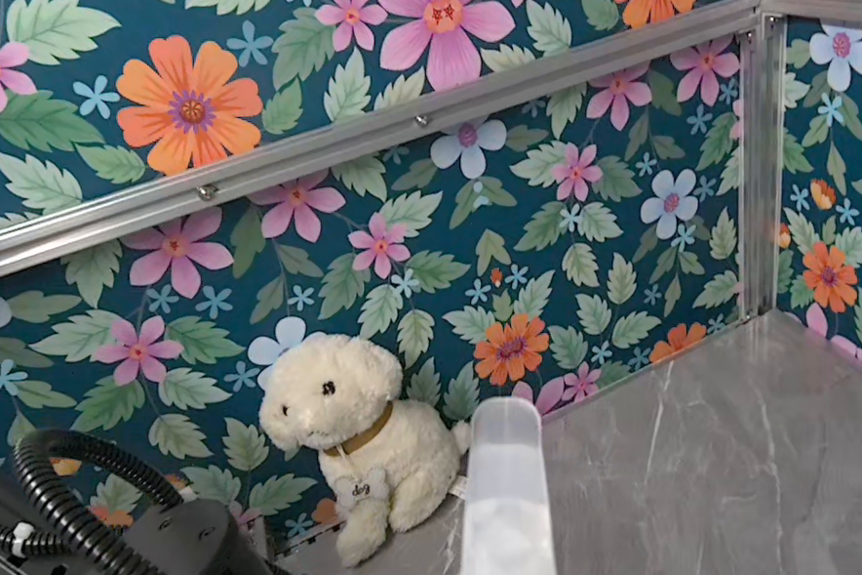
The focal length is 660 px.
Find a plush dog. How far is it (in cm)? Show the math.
Pixel: (382, 439)
Endpoints: (311, 337), (421, 521)
Span in the image = √((421 − 311)² + (521 − 337)²) = 214 px
Actual span ≈ 22.2 cm
Distance from the camera = focal length × actual span ÷ span in the image = 660 × 22.2 ÷ 214 = 68.5 cm
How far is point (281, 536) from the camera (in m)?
0.782
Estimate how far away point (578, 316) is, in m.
0.855
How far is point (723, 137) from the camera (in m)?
0.830
